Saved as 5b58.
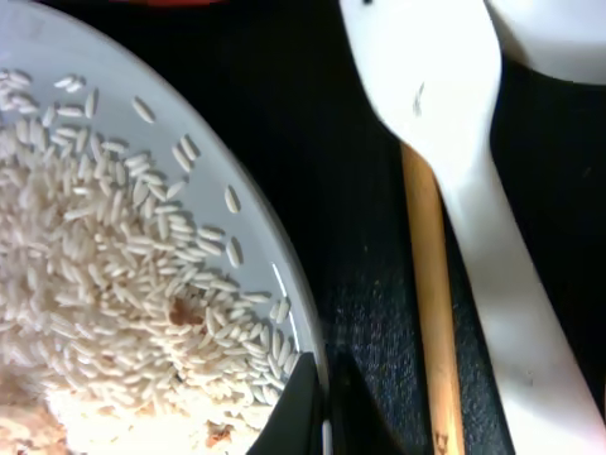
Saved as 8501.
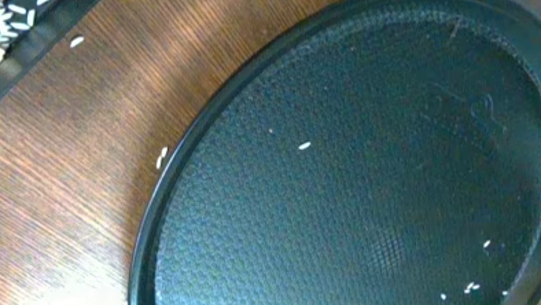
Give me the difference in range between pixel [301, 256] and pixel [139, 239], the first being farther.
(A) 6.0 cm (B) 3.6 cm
A
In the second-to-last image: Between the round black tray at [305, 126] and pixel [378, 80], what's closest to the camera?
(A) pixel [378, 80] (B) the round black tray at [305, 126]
A
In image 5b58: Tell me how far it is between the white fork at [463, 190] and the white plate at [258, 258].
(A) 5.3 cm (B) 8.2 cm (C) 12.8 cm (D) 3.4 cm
A
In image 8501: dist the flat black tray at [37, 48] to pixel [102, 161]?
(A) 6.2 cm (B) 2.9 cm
A
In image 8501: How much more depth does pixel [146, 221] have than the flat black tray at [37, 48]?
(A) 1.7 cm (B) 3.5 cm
B
